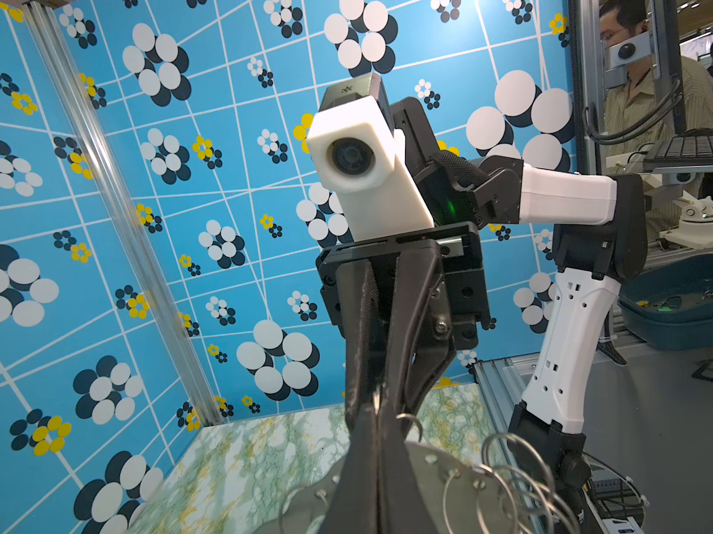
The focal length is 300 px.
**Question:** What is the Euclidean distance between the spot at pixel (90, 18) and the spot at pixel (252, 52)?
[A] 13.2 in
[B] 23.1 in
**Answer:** [A]

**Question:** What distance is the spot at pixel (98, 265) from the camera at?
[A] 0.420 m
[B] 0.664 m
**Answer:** [B]

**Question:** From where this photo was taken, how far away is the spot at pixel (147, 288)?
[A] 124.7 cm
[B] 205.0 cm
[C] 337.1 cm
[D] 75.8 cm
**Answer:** [D]

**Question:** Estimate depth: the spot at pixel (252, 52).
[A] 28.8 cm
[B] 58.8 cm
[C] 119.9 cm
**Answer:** [B]

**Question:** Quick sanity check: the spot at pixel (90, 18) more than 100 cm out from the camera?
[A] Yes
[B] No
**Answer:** [B]

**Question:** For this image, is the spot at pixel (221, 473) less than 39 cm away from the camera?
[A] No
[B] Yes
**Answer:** [A]

